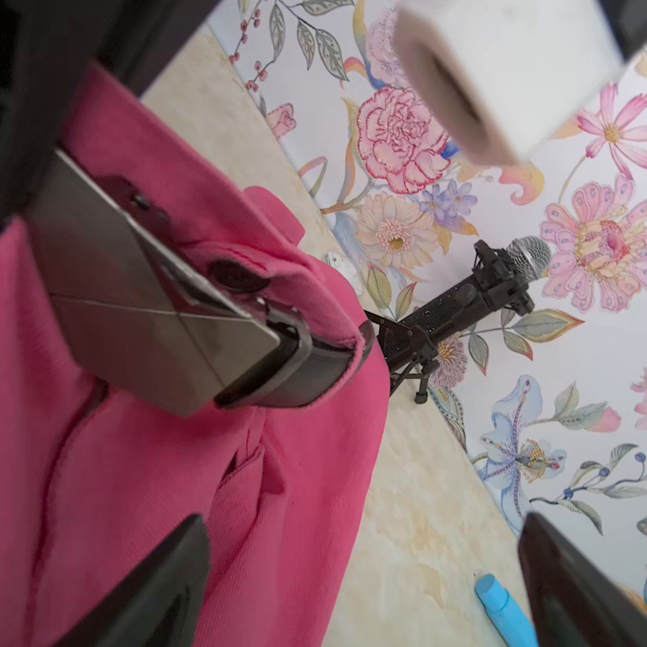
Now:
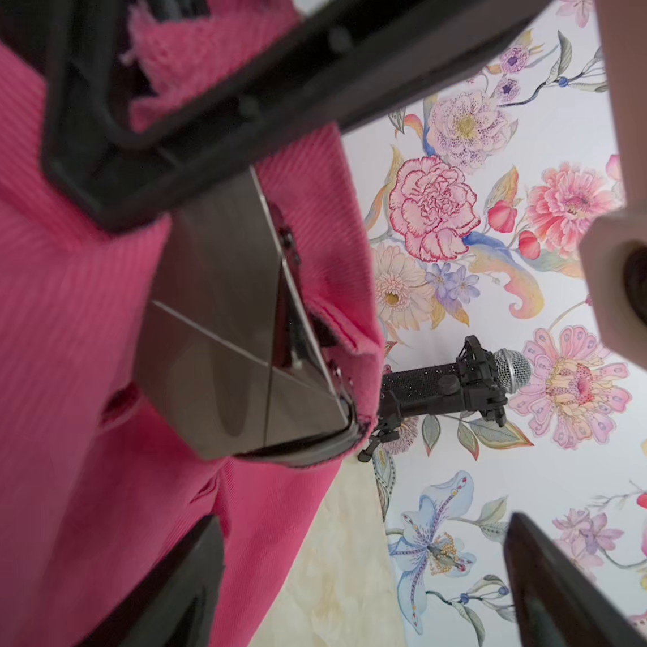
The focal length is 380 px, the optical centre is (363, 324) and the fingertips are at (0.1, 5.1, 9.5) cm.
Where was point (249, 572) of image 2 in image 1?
[325, 521]
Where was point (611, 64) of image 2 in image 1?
out of view
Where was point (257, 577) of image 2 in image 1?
[333, 523]
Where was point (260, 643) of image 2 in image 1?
[362, 582]
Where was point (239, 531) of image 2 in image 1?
[302, 489]
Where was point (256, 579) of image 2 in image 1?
[333, 526]
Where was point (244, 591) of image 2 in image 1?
[325, 537]
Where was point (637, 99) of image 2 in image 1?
out of view
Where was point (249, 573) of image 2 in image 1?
[325, 522]
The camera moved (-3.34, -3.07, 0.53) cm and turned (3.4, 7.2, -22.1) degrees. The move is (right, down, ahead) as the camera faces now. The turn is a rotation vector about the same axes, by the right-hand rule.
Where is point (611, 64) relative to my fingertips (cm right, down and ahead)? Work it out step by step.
Match in image 1: out of view, so can't triangulate
Depth ≈ 7.9 cm
Right of the camera ≈ 5.2 cm
Down from the camera ≈ -5.0 cm
From the fingertips = (right, down, depth) - fingertips = (5.2, -5.0, 7.9) - (0.1, 5.1, 9.5) = (5.1, -10.1, -1.6) cm
Between the fingers? no
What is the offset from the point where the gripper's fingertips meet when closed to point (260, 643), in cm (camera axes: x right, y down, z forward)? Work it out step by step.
Match in image 1: (362, 582)
Lens distortion: small, but non-square pixels can throw off triangulation
Depth ≈ 27.9 cm
Right of the camera ≈ -7.6 cm
Down from the camera ≈ 21.9 cm
From the fingertips = (right, down, depth) - fingertips = (-7.6, 21.9, 27.9) - (0.1, 5.1, 9.5) = (-7.7, 16.8, 18.4) cm
Between the fingers? no
